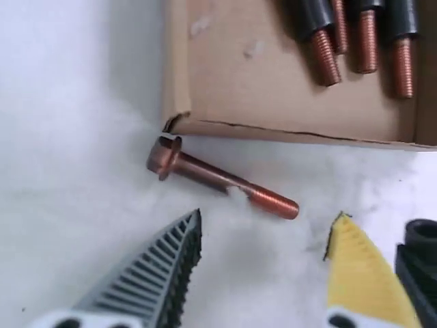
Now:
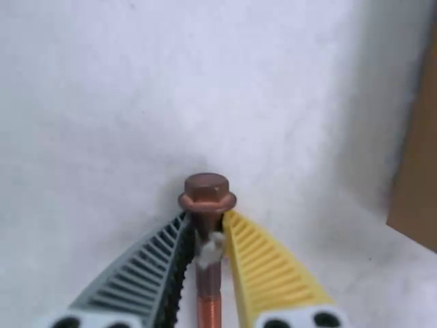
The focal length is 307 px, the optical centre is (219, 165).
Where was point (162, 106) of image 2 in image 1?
out of view
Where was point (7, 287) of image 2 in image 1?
out of view
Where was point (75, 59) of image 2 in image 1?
out of view
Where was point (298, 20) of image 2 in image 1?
out of view
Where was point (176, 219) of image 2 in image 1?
on the gripper
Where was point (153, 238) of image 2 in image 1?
on the gripper
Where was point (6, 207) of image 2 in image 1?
out of view
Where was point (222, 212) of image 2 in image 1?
moved
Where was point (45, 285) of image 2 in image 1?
out of view
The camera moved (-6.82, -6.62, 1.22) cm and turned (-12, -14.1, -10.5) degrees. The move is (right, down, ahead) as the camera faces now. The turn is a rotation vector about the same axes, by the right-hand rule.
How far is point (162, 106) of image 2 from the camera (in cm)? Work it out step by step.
Same point in image 1: out of view, so can't triangulate
Depth by eye ≈ 12.9 cm
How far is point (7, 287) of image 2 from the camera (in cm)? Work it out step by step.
Same point in image 1: out of view, so can't triangulate
Depth by eye ≈ 14.0 cm
